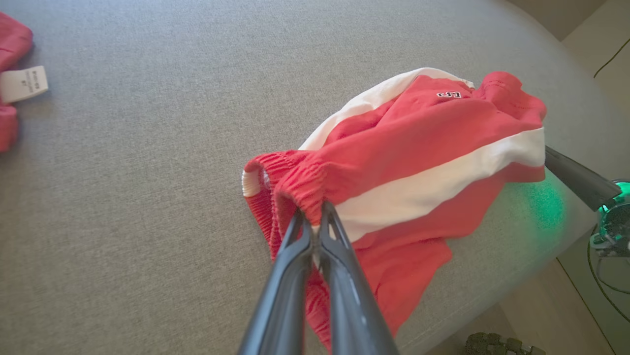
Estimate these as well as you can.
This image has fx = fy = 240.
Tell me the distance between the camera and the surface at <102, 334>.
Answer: 129 mm
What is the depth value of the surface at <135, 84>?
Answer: 187 mm
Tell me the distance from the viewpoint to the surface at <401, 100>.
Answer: 200 mm
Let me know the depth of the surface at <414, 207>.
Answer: 139 mm
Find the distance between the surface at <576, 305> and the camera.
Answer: 669 mm
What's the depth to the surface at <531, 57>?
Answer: 380 mm
